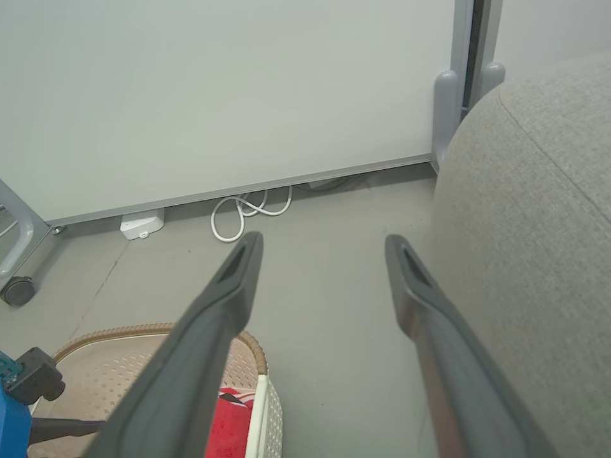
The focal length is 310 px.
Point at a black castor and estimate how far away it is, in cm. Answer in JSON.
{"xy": [18, 291], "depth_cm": 64.3}
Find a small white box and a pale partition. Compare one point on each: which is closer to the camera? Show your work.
Small white box: pixel (142, 224), depth ≈ 74.3 cm
Pale partition: pixel (208, 95), depth ≈ 54.8 cm
Compare the depths: 54.8 < 74.3
Closer: pale partition
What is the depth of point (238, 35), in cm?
48.4
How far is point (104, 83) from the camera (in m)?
0.523
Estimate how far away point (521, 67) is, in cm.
54.1
